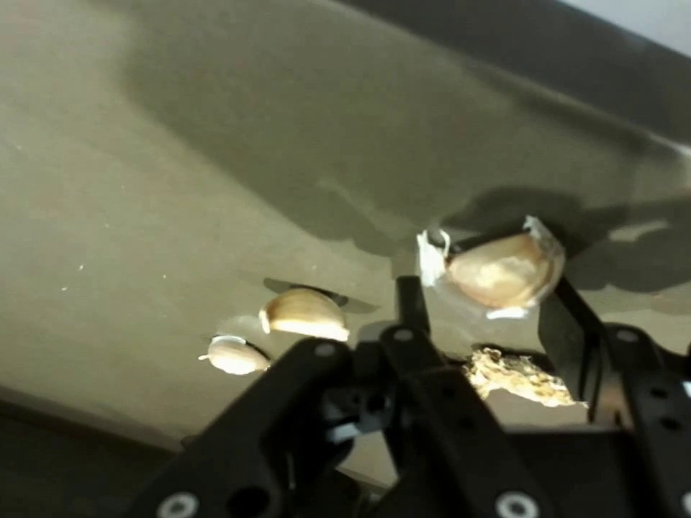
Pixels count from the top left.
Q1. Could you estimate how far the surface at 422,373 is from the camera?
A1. 10.3 cm

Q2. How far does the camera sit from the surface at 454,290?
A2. 15.4 cm

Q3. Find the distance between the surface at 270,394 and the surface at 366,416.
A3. 2.6 cm

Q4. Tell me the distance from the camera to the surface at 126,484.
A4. 58.9 cm

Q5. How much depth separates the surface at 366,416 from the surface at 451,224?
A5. 3.5 cm

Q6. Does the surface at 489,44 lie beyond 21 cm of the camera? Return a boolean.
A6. False

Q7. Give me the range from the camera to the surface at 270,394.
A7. 10.4 cm

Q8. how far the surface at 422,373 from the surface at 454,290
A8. 5.6 cm

